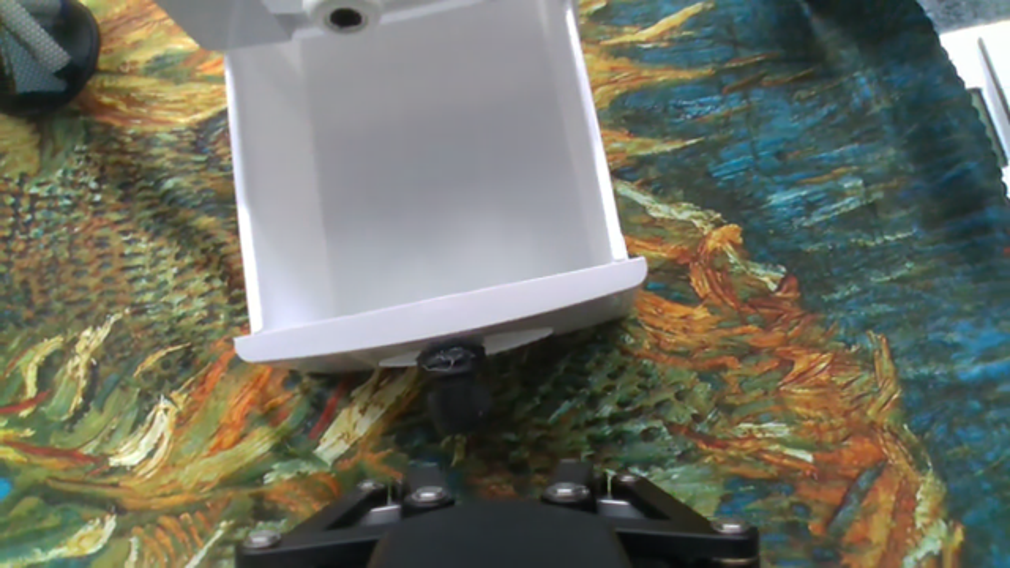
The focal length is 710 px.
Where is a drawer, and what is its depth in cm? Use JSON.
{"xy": [409, 174], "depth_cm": 39.1}
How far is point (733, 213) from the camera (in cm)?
37.3
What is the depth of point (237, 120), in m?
0.313
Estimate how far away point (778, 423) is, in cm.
34.6
